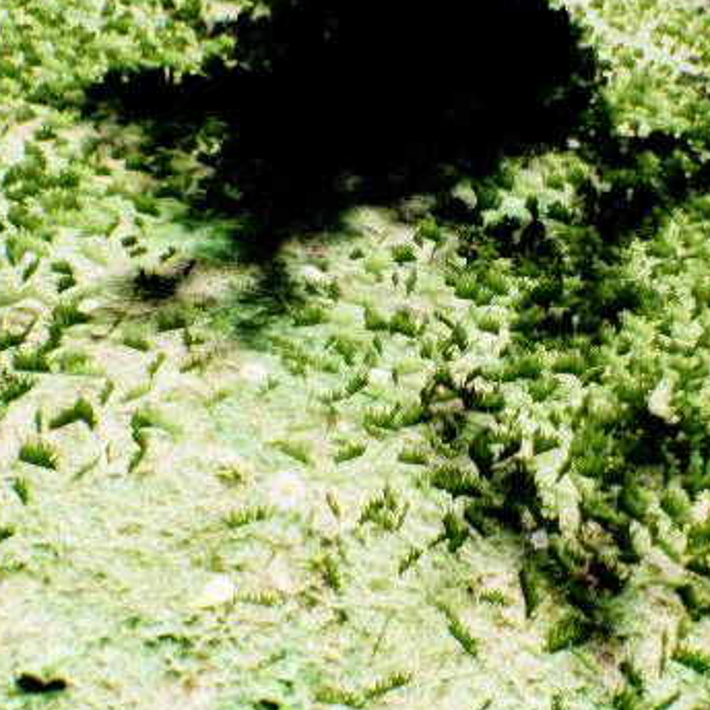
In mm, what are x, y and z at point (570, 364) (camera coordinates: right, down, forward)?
(757, 29, 2225)

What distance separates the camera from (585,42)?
15.1 feet

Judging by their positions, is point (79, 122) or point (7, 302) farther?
point (79, 122)

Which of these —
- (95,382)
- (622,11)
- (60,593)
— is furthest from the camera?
(622,11)

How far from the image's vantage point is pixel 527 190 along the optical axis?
9.68 feet

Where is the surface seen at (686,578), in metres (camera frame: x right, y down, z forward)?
(0.87, 0.58, 1.68)

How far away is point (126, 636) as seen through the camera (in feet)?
5.20

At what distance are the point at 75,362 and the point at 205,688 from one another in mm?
954

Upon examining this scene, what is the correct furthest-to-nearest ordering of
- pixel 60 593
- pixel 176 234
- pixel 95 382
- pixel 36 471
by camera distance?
pixel 176 234, pixel 95 382, pixel 36 471, pixel 60 593

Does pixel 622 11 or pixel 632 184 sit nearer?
pixel 632 184

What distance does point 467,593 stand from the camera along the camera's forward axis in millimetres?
1713

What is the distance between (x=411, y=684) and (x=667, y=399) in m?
1.28

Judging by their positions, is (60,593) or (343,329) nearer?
(60,593)

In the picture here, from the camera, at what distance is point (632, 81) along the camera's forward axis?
13.3 feet

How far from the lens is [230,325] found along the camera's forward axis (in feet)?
7.34

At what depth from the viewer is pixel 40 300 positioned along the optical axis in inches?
86.0

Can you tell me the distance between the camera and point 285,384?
2.10 m

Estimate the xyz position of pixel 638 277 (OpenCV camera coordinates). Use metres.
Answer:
(1.19, -0.32, 2.60)

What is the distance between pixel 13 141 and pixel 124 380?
135 centimetres

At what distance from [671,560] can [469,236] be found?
1.50 metres

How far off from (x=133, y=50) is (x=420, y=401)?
2593mm

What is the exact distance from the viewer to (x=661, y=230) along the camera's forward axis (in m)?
2.88

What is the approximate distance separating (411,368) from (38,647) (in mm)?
1149
